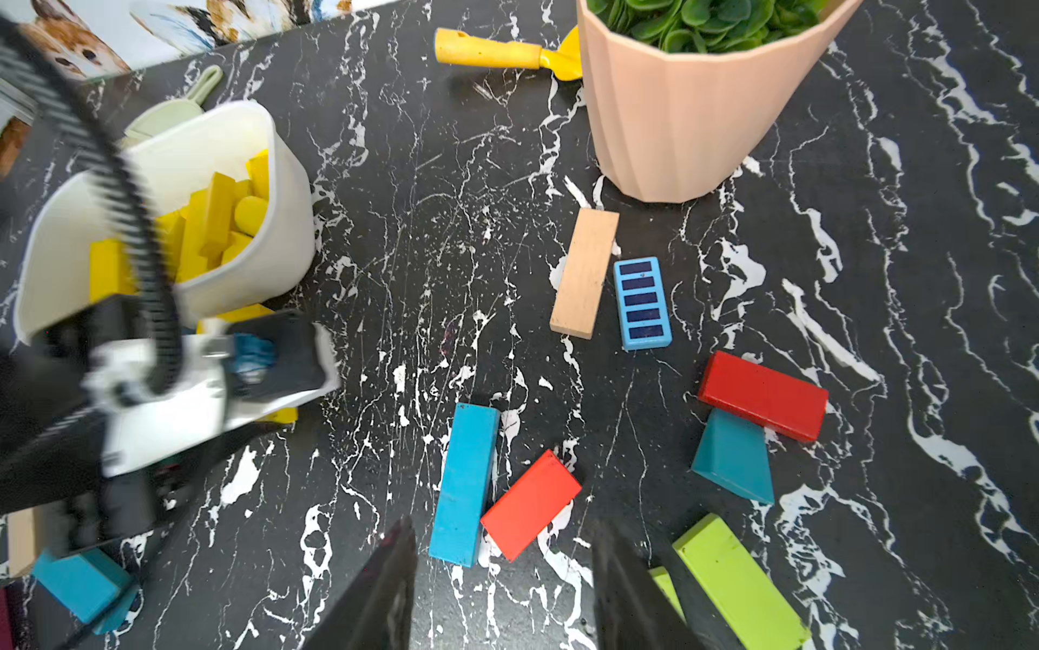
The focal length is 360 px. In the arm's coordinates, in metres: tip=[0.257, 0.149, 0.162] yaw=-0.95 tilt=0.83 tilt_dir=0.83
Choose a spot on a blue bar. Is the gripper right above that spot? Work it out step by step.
Blue bar: at (464, 483)
Where the gripper would land: (555, 499)
Gap right in the picture: about -0.057 m
Gap up in the picture: about 0.008 m
Picture right, in the arm's axes = (cos(yaw), sin(yaw)) = (cos(-0.95), sin(-0.95)) = (0.582, -0.813)
Picture up, in the arm's axes = (-sin(yaw), cos(yaw)) = (0.813, 0.582)
Move = gap right * picture right + gap up * picture up = -0.057 * (0.582, -0.813) + 0.008 * (0.813, 0.582) = (-0.027, 0.051) m
Goal = tip + move = (0.257, 0.149) + (-0.027, 0.051) = (0.230, 0.200) m
Length of the move = sqrt((-0.027)^2 + 0.051^2) = 0.058 m
Lined up (within 0.02 m)? 0.058 >= 0.02, so no
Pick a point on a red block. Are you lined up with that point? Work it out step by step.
Red block: at (531, 507)
Where the gripper would land: (555, 499)
Gap right in the picture: about -0.014 m
Gap up in the picture: about -0.005 m
Picture right, in the arm's axes = (cos(yaw), sin(yaw)) = (cos(-0.95), sin(-0.95)) = (0.582, -0.813)
Picture up, in the arm's axes = (-sin(yaw), cos(yaw)) = (0.813, 0.582)
Move = gap right * picture right + gap up * picture up = -0.014 * (0.582, -0.813) + (-0.005) * (0.813, 0.582) = (-0.012, 0.008) m
Goal = tip + move = (0.257, 0.149) + (-0.012, 0.008) = (0.245, 0.157) m
Length of the move = sqrt((-0.012)^2 + 0.008^2) = 0.014 m
Lined up (within 0.02 m)? 0.014 < 0.02, so yes
